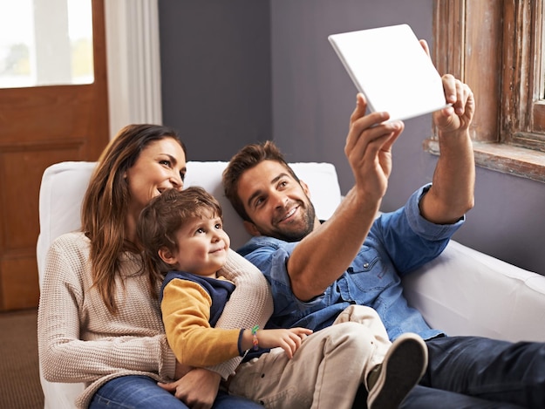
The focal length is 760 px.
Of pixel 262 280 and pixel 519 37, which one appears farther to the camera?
pixel 519 37

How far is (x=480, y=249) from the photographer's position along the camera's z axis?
7.18ft

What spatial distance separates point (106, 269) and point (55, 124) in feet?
6.53

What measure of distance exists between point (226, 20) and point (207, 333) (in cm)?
241

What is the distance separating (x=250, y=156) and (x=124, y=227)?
39 centimetres

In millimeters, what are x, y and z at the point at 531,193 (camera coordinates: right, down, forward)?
(664, -29, 1958)

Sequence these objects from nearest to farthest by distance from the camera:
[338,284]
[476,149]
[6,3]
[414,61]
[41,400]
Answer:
1. [414,61]
2. [338,284]
3. [476,149]
4. [41,400]
5. [6,3]

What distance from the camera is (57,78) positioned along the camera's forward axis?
352cm

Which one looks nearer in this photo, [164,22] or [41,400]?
[41,400]

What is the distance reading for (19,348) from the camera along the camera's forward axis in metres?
3.15

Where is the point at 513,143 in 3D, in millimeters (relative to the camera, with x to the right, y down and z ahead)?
(708, -180, 2246)

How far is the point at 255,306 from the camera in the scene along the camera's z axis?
1.65m

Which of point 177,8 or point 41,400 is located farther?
point 177,8

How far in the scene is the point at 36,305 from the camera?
366 cm

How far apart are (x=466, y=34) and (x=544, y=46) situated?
22 cm

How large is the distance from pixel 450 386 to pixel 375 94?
1.86ft

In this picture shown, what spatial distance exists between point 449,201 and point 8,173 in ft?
7.81

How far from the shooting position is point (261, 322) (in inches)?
65.6

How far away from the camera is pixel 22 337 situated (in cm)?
327

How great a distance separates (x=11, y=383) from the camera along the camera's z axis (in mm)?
2819

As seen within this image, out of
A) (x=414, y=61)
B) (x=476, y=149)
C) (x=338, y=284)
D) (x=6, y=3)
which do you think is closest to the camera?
(x=414, y=61)

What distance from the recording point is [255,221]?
1.99 meters

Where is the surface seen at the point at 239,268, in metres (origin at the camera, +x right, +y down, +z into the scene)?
(-0.08, 0.15, 1.74)
